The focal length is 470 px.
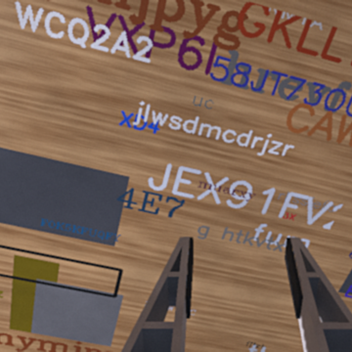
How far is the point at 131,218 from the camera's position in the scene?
1.242 ft

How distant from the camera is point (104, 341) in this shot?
464 mm

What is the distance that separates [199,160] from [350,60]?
12.4 cm

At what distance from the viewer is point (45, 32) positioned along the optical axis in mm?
302

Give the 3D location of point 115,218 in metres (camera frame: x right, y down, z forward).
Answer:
(-0.047, 0.034, 0.380)

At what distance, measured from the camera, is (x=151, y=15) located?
0.291 m

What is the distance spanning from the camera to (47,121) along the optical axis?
0.336 meters

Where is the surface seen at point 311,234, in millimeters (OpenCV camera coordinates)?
(110, 48, 376)

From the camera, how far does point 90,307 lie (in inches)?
17.25

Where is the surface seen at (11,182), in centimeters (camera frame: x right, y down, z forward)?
(-12.4, 0.5, 36.7)

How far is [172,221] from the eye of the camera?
377 millimetres

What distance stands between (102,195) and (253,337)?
20.8cm

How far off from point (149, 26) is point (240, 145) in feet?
0.337

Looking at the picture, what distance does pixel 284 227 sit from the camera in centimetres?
37.3

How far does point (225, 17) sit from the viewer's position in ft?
0.944
